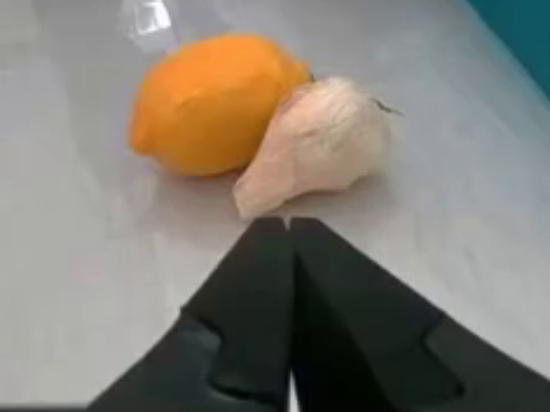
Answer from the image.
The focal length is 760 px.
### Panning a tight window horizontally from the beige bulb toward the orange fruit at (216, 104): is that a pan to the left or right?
Left

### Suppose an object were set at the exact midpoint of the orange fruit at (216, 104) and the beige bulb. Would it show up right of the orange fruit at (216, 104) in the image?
Yes

